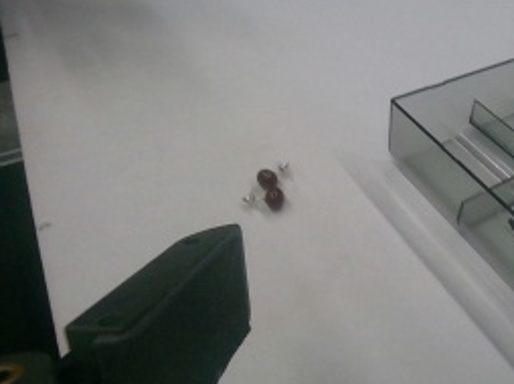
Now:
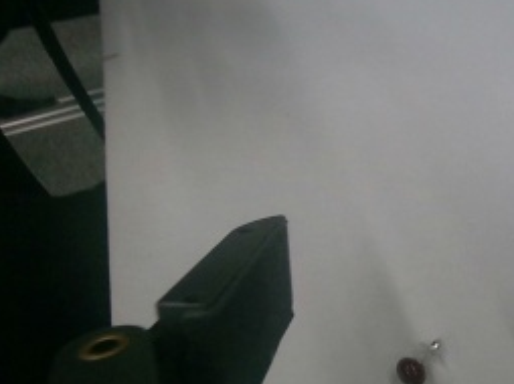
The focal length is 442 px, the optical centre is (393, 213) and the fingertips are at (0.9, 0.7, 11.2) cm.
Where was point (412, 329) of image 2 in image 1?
[268, 160]
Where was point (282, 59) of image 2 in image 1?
[166, 34]
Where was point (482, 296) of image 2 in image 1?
[317, 143]
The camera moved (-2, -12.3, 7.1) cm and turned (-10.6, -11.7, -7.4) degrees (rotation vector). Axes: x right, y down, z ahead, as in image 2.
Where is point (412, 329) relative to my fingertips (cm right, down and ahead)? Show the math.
Same point in image 1: (268, 160)
Lens distortion: small
Without the rotation = (268, 160) rotated by (10.6, 11.7, 7.4) degrees = (371, 67)
Parallax in y = 67 - 329 = -262 px
Pixels from centre = 67 - 213 = -146 px
Depth = (focal length * move down - pixels from centre * move ahead) / parallax = (442 * (-12.3) - (-146) * 7.1) / (-262) = (-5436.6 - (-1036.6)) / (-262) = -4400 / (-262) = 16.8 cm
Right of the camera = (x - centre x) * depth / focal length = (412 - 393) * 16.8 / 442 = 0.7 cm
Down from the camera = (y - centre y) * depth / focal length = (329 - 213) * 16.8 / 442 = 4.4 cm
Offset = (right, down, depth) - fingertips = (0.7, 4.4, 16.8) - (0.9, 0.7, 11.2) = (-0.2, 3.7, 5.6) cm
Would the fingertips close on that exact spot? no
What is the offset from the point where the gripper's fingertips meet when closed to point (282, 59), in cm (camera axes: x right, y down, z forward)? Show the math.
Same point in image 1: (166, 34)
Lens distortion: small
Without the rotation = (166, 34) rotated by (10.6, 11.7, 7.4) degrees = (284, -75)
Parallax in y = -75 - 59 = -134 px
Pixels from centre = -75 - 213 = -288 px
Depth = (focal length * move down - pixels from centre * move ahead) / parallax = (442 * (-12.3) - (-288) * 7.1) / (-134) = (-5436.6 - (-2044.8)) / (-134) = -3391.8 / (-134) = 25.3 cm
Right of the camera = (x - centre x) * depth / focal length = (282 - 393) * 25.3 / 442 = -6.4 cm
Down from the camera = (y - centre y) * depth / focal length = (59 - 213) * 25.3 / 442 = -8.8 cm
Offset = (right, down, depth) - fingertips = (-6.4, -8.8, 25.3) - (0.9, 0.7, 11.2) = (-7.3, -9.5, 14.1) cm
Would the fingertips close on that exact spot? no
